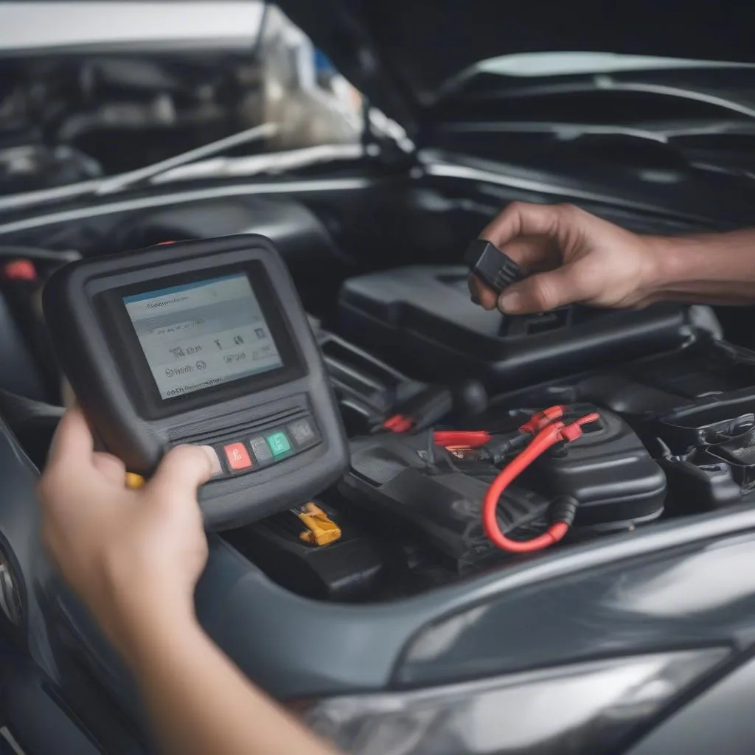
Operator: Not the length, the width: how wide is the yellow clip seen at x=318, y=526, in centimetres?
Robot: 3.0 centimetres
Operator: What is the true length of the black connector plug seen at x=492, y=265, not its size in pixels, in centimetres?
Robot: 6.2 centimetres
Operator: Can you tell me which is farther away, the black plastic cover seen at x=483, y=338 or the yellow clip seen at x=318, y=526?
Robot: The black plastic cover
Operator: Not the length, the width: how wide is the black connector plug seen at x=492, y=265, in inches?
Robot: 1.5 inches
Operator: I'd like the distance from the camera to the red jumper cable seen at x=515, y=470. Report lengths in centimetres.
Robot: 119.4 centimetres
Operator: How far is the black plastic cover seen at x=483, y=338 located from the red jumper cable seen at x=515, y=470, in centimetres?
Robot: 28.5 centimetres
